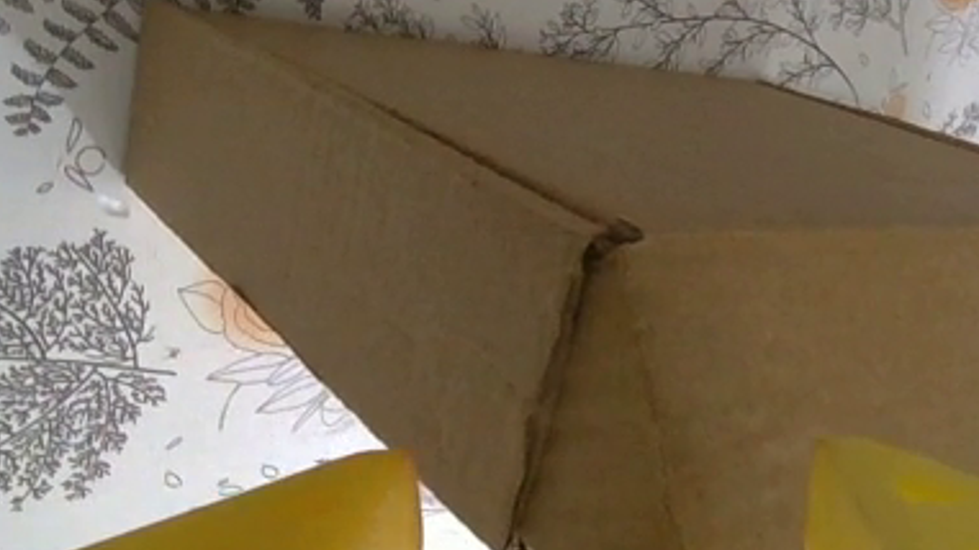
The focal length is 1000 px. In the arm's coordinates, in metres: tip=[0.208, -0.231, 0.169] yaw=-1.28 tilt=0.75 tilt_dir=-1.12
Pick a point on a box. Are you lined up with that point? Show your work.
Box: pixel (602, 291)
Where the gripper would land if it went straight down: (496, 407)
Error right in the image ≈ 0.009 m
Error up in the image ≈ 0.013 m
Image right, in the arm's axes = (cos(yaw), sin(yaw)) = (cos(-1.28), sin(-1.28)) = (0.287, -0.958)
Image up, in the arm's axes = (-sin(yaw), cos(yaw)) = (0.958, 0.287)
Move = error right · image right + error up · image up = 0.009 · (0.287, -0.958) + 0.013 · (0.958, 0.287) = (0.015, -0.005) m
Goal = tip + move = (0.208, -0.231) + (0.015, -0.005) = (0.223, -0.236) m
Distance to move = √(0.015² + (-0.005)²) = 0.016 m
Lined up (within 0.02 m)? 0.016 < 0.02, so yes
